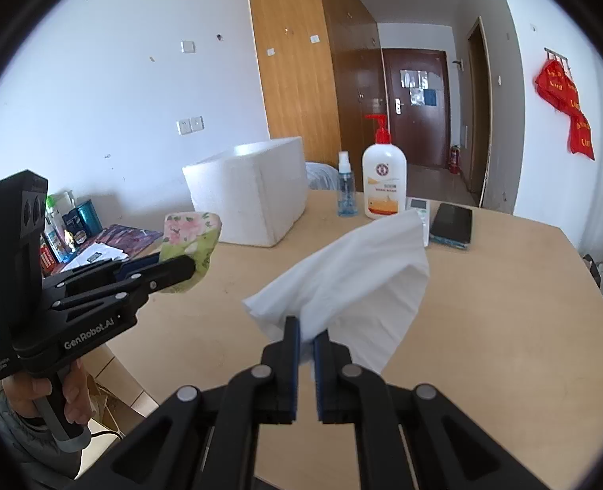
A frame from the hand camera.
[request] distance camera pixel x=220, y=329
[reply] 271 mm
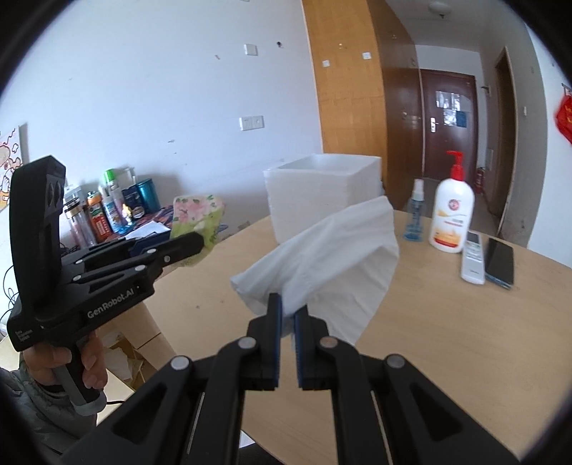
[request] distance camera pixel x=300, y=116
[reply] 1489 mm
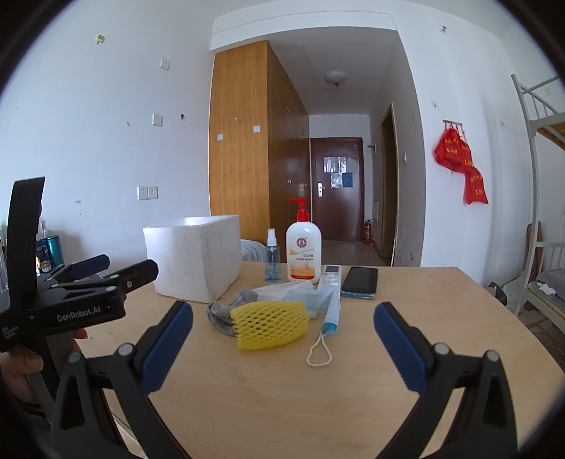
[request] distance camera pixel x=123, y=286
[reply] 120 mm
